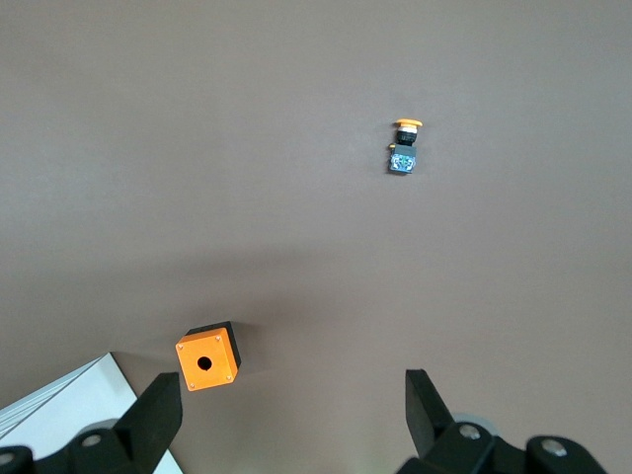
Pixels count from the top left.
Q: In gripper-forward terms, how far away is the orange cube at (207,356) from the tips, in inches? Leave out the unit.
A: 15.3
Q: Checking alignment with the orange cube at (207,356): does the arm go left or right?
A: left
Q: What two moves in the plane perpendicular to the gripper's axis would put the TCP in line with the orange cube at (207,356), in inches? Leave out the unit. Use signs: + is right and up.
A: [-5.9, -6.4]
